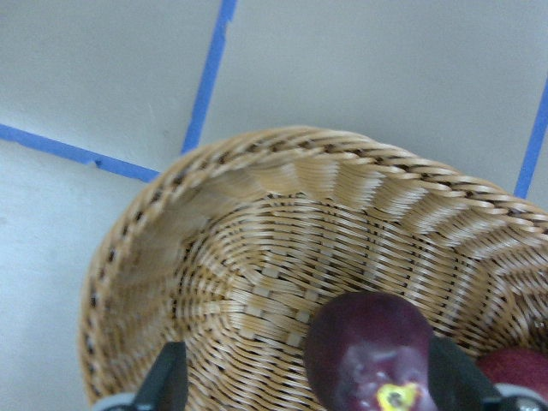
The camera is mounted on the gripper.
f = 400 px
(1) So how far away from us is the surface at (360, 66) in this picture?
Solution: About 0.278 meters.
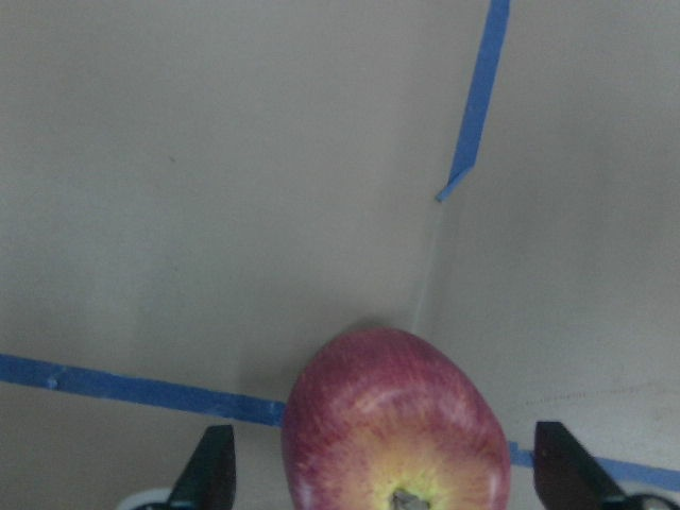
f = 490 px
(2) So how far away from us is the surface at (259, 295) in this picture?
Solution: About 0.213 meters.
